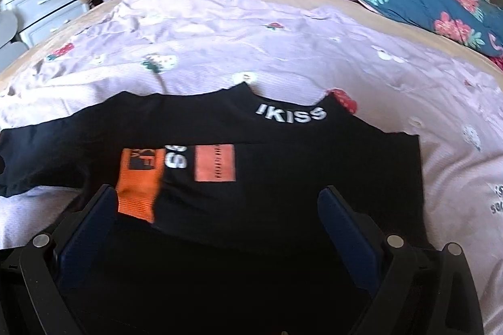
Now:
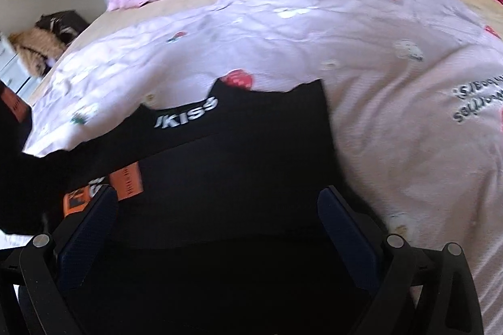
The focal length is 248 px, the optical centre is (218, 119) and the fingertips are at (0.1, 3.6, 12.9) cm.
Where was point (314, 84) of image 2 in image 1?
[413, 137]
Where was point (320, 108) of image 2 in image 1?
[416, 161]
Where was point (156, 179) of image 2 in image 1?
[249, 171]
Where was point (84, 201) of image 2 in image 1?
[152, 167]
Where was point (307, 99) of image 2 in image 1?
[404, 148]
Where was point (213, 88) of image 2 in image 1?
[323, 99]
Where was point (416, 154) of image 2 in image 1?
[464, 227]
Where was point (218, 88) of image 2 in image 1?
[328, 102]
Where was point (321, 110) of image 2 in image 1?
[416, 164]
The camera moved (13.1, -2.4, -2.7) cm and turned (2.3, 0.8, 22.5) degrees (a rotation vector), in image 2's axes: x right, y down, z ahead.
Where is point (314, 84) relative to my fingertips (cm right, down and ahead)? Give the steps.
Same point in image 1: (413, 137)
Lens distortion: too large to triangulate
Estimated depth ≈ 28.7 cm
Right of the camera ≈ 11.9 cm
Down from the camera ≈ -4.4 cm
Offset = (right, down, depth) − fingertips = (11.9, -4.4, 28.7) − (0.1, 3.6, 12.9) = (11.8, -8.0, 15.8) cm
Between the fingers? no
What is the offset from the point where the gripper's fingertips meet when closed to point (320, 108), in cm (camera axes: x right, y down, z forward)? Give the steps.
Same point in image 1: (416, 161)
Lens distortion: too large to triangulate
Estimated depth ≈ 26.2 cm
Right of the camera ≈ 11.5 cm
Down from the camera ≈ -1.3 cm
Offset = (right, down, depth) − fingertips = (11.5, -1.3, 26.2) − (0.1, 3.6, 12.9) = (11.4, -4.9, 13.3) cm
Between the fingers? no
